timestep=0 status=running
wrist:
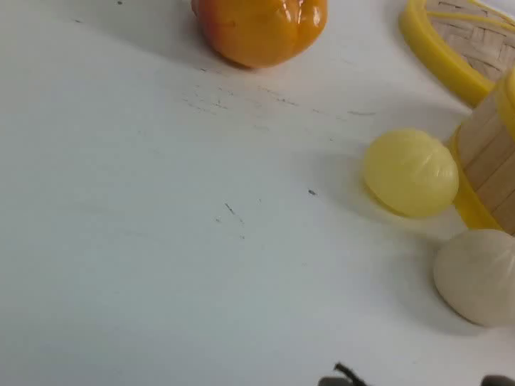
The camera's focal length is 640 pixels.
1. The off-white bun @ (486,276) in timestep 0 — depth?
The camera is 312 millimetres from the off-white bun @ (486,276) in timestep 0.
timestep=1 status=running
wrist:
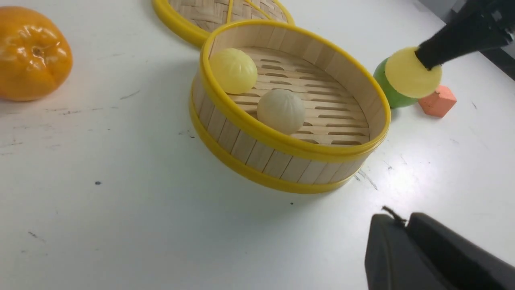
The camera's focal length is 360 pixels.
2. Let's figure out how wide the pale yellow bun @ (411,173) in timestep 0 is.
The pale yellow bun @ (411,173) in timestep 0: about 55 millimetres.
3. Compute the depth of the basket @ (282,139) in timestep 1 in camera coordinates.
Approximately 327 millimetres.
